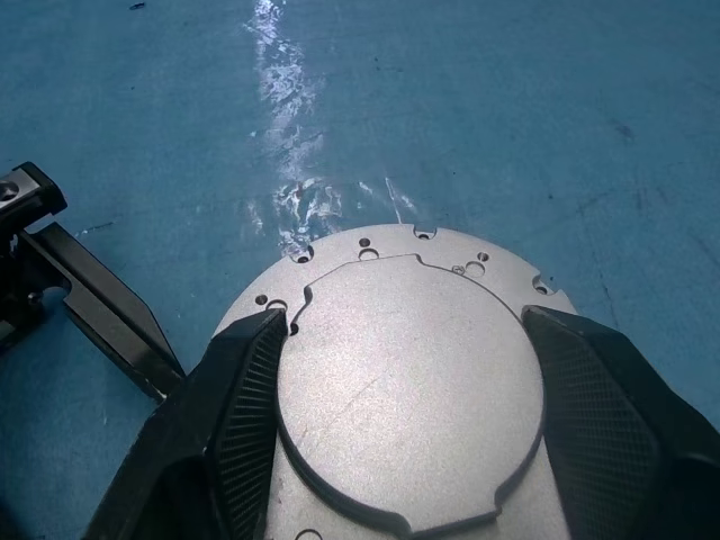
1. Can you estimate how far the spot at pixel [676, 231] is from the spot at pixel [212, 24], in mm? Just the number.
240
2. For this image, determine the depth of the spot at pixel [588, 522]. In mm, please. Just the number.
74
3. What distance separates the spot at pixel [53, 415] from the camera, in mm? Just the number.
131
